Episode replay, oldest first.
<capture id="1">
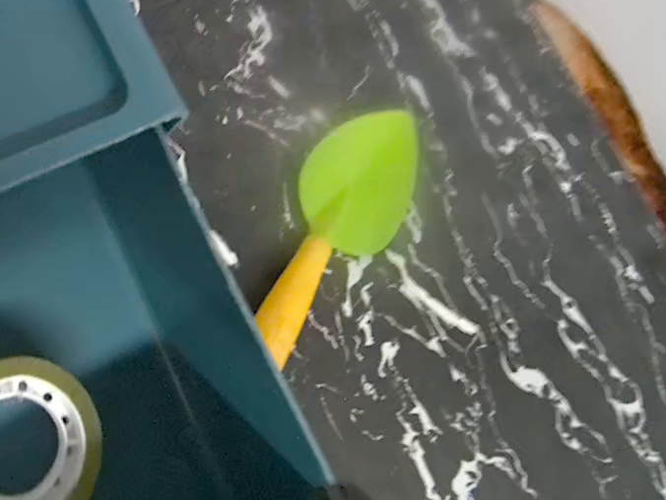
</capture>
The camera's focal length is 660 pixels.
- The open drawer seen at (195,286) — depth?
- I'd say 180 mm.
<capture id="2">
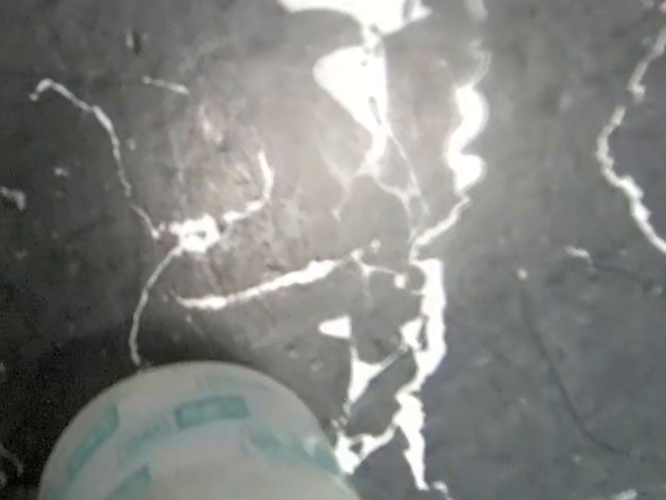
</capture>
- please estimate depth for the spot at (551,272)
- 111 mm, roughly.
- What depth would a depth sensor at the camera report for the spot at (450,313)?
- The depth is 107 mm.
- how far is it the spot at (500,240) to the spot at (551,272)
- approx 10 mm
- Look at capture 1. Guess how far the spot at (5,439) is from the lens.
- Roughly 178 mm.
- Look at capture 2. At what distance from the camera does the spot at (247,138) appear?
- Maybe 83 mm.
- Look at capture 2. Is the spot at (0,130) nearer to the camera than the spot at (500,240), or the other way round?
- The spot at (0,130) is in front.
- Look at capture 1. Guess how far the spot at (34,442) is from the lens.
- Depth: 183 mm.
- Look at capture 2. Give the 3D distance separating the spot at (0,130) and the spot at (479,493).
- I get 92 mm.
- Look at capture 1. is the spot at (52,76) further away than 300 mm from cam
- No
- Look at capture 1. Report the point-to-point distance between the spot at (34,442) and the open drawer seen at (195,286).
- I get 64 mm.
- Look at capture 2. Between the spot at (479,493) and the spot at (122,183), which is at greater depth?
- The spot at (479,493) sits farther back.
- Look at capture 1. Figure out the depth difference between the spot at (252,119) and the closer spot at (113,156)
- by 248 mm
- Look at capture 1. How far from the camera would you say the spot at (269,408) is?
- Close to 176 mm.
